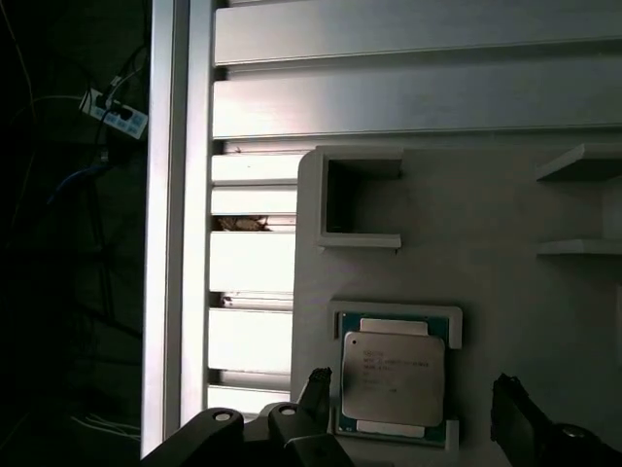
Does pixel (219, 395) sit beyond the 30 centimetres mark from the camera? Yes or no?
no
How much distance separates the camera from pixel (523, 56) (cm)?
I'd estimate 17.2 centimetres.
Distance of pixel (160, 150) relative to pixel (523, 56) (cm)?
Straight line: 18.2 centimetres.
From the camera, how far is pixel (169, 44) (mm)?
Roughly 205 millimetres.
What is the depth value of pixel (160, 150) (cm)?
Depth: 20.4 centimetres.
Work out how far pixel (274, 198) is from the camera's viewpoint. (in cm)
19.5 centimetres or so.
